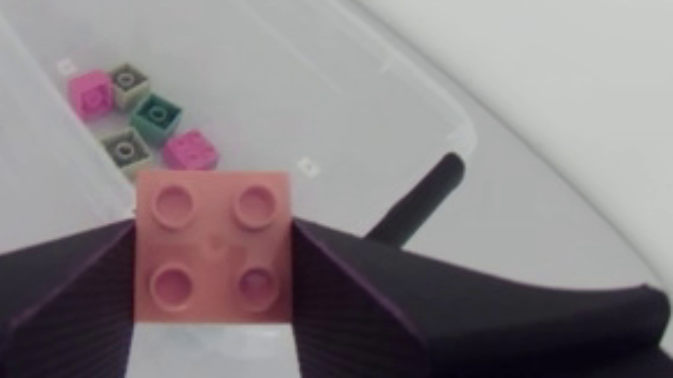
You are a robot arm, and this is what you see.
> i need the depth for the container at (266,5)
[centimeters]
32.5
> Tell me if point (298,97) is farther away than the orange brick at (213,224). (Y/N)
Y
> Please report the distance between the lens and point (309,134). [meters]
0.352
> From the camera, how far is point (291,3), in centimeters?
31.6
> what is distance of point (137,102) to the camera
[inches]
16.1
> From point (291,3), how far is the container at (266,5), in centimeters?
2.0
